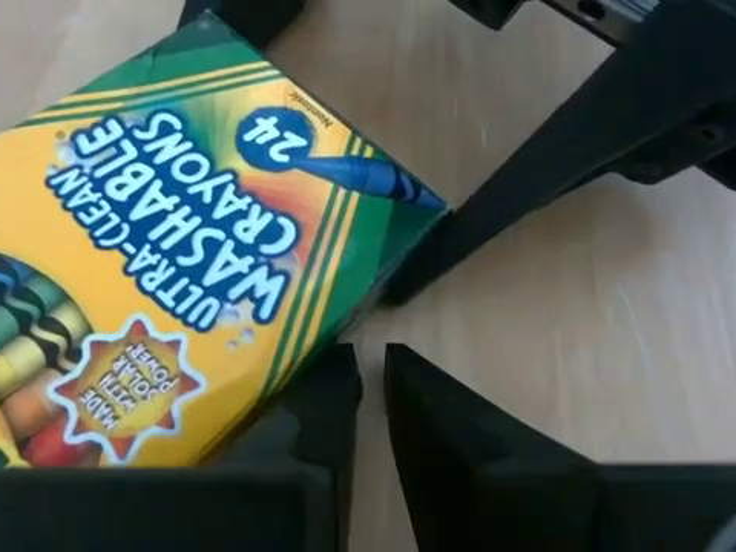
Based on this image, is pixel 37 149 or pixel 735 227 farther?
pixel 735 227

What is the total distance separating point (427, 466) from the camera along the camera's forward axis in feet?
0.255

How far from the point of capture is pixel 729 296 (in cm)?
13.7

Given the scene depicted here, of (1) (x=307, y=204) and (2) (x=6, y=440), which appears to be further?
(1) (x=307, y=204)

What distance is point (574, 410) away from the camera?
117 mm

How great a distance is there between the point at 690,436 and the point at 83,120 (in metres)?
0.149

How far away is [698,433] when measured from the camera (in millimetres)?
120

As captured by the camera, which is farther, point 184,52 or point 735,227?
point 735,227

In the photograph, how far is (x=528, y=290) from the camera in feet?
0.417

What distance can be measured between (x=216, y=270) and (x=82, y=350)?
0.026 meters

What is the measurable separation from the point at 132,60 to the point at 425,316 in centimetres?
8.7

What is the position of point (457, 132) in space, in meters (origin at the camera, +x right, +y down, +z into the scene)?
(0.025, -0.041, 0.143)

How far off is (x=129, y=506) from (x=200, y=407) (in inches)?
1.71

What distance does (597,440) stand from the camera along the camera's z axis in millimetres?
115

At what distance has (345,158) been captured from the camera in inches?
3.98

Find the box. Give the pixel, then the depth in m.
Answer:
(138, 276), 0.084 m

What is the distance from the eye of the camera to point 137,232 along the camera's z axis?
0.087 metres

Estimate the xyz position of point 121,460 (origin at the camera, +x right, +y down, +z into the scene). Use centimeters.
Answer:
(-3.7, 2.8, 7.1)
